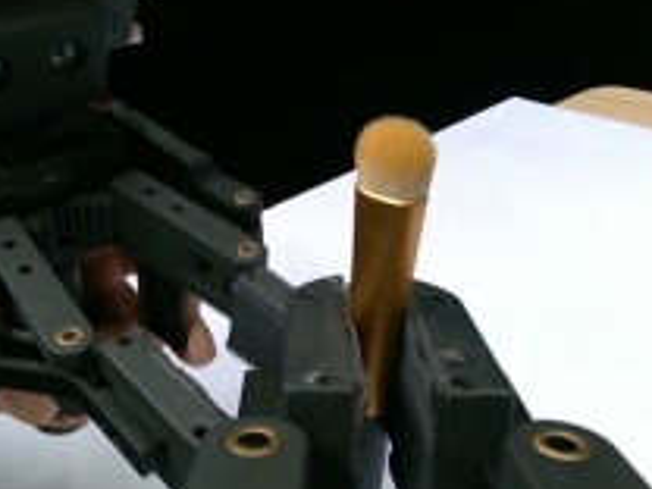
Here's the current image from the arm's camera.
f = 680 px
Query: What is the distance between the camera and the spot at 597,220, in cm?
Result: 41.3 cm
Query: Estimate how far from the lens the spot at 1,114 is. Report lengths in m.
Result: 0.171 m
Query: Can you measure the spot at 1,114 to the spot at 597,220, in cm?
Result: 34.4 cm
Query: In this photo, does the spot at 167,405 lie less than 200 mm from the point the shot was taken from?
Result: yes
